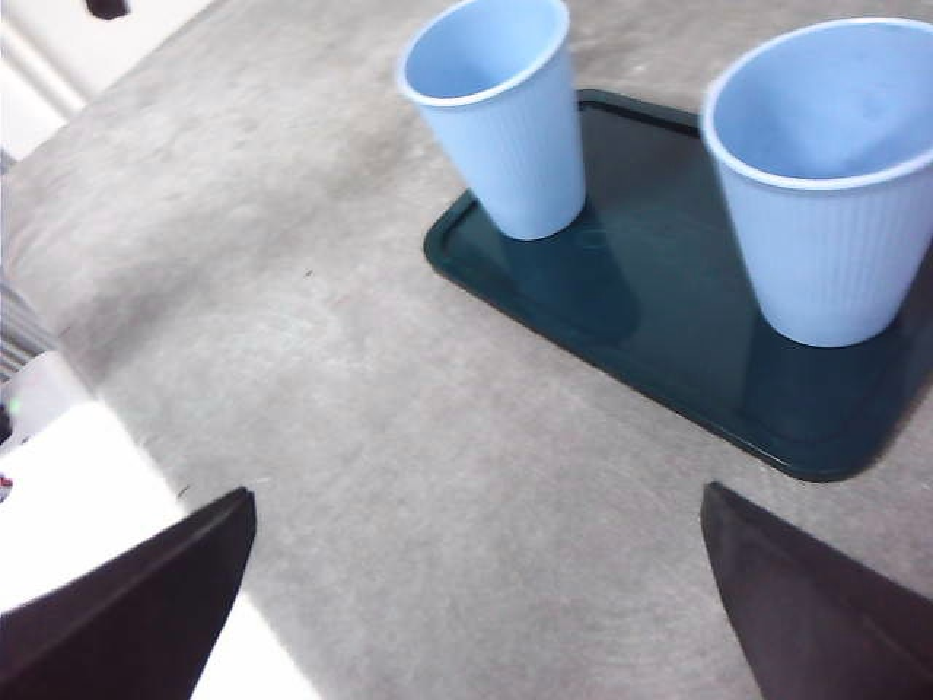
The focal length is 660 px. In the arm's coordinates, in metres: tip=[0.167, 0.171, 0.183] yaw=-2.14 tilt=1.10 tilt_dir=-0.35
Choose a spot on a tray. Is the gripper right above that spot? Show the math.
Tray: pixel (639, 288)
Where the gripper would land: (649, 693)
Offset right in the picture: about 0.027 m
Offset up in the picture: about 0.184 m
Picture right, in the arm's axes = (cos(yaw), sin(yaw)) = (cos(-2.14), sin(-2.14)) = (-0.539, -0.842)
Picture up, in the arm's axes = (-sin(yaw), cos(yaw)) = (0.842, -0.539)
Move = offset right * picture right + offset up * picture up = 0.027 * (-0.539, -0.842) + 0.184 * (0.842, -0.539) = (0.140, -0.122) m
Target = tip + move = (0.167, 0.171) + (0.140, -0.122) = (0.307, 0.049) m
Length of the move = sqrt(0.140^2 + (-0.122)^2) = 0.186 m
Lined up (within 0.02 m)? 0.186 >= 0.02, so no
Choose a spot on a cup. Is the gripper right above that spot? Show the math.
Cup: pixel (487, 72)
Where the gripper would land: (649, 693)
Offset right in the picture: about -0.022 m
Offset up in the picture: about 0.285 m
Picture right, in the arm's axes = (cos(yaw), sin(yaw)) = (cos(-2.14), sin(-2.14)) = (-0.539, -0.842)
Picture up, in the arm's axes = (-sin(yaw), cos(yaw)) = (0.842, -0.539)
Move = offset right * picture right + offset up * picture up = -0.022 * (-0.539, -0.842) + 0.285 * (0.842, -0.539) = (0.252, -0.135) m
Target = tip + move = (0.167, 0.171) + (0.252, -0.135) = (0.419, 0.036) m
Length of the move = sqrt(0.252^2 + (-0.135)^2) = 0.286 m
Lined up (within 0.02 m)? 0.286 >= 0.02, so no
